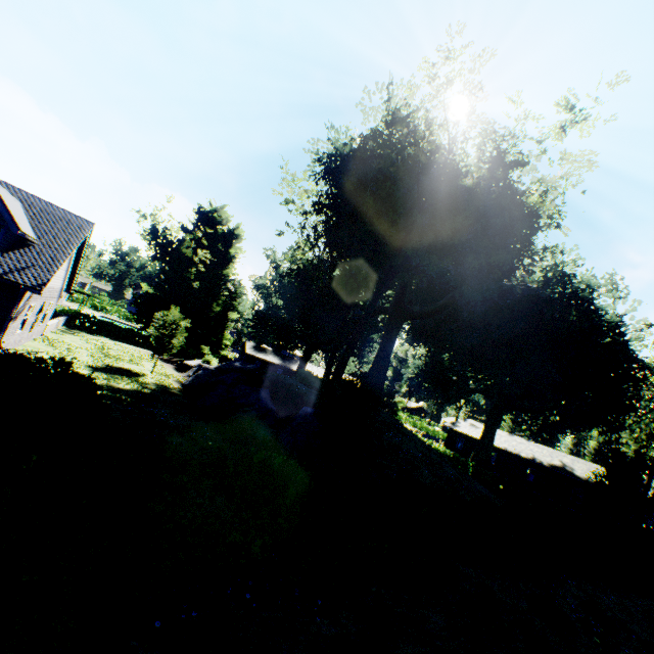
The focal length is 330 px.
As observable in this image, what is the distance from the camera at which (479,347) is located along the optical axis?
35531 millimetres

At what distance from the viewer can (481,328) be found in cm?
3394

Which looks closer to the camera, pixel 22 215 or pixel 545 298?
pixel 22 215

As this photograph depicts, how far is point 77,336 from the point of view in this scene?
89.4 feet

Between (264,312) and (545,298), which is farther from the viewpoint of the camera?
(264,312)

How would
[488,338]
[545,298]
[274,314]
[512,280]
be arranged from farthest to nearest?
1. [274,314]
2. [488,338]
3. [512,280]
4. [545,298]

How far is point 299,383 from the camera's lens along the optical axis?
78.3ft

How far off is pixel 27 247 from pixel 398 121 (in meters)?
19.6

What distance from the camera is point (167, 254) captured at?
4628cm

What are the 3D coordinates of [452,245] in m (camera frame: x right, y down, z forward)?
(9.78, -6.35, 25.55)

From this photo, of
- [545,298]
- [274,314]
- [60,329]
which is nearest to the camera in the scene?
[60,329]

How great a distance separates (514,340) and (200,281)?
4240 cm

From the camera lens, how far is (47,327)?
22688 mm

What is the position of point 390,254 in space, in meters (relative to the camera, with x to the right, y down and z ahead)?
(3.88, -4.38, 19.89)

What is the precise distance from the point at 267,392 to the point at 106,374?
9.23m

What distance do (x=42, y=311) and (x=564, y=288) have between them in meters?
38.7

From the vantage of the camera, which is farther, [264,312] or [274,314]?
[264,312]

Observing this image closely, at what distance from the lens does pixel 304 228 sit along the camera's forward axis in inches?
1256

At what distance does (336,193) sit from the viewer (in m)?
26.6

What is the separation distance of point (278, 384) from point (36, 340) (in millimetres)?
15066

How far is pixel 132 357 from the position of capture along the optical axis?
2742 centimetres

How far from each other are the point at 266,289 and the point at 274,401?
44.1 meters

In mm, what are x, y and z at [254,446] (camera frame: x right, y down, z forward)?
(-3580, 5916, 16250)
